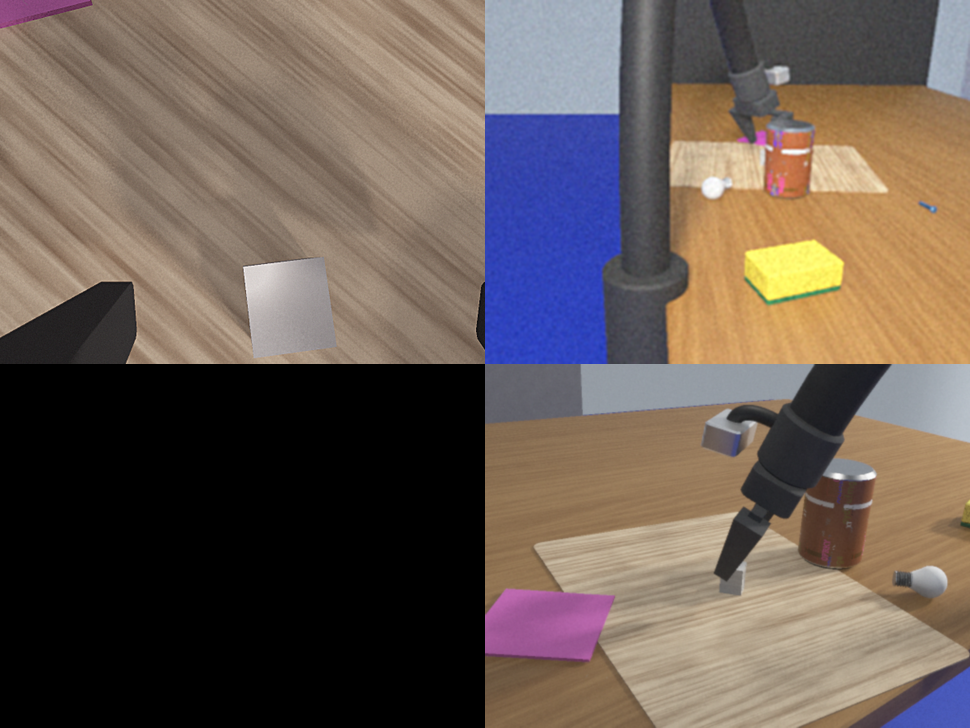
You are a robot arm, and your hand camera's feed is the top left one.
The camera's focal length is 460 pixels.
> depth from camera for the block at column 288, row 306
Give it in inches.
The block at column 288, row 306 sits about 4.6 inches away.
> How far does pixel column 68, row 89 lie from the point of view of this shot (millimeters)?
Estimated at 155 millimeters.
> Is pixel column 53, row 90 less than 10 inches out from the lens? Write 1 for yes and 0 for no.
1
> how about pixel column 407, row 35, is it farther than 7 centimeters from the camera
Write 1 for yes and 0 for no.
1
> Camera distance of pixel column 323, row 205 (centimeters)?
I'd estimate 14.9 centimeters.
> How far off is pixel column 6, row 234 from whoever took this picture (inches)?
Around 5.8 inches.
